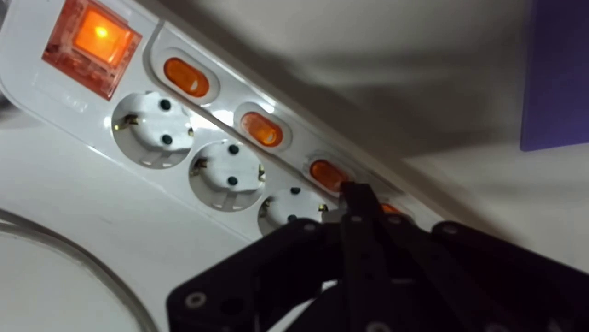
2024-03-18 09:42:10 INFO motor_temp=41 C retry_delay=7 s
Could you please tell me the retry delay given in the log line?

7 s

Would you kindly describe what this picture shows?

A black gripper reaches over a white power strip with round sockets and orange switches, with a cable at the lower left and a flat purple object at the upper right.

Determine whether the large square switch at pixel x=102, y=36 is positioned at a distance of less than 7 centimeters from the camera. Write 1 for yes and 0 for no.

0

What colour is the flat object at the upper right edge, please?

Purple or blue-violet.

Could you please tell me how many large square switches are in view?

There is one large square switch.

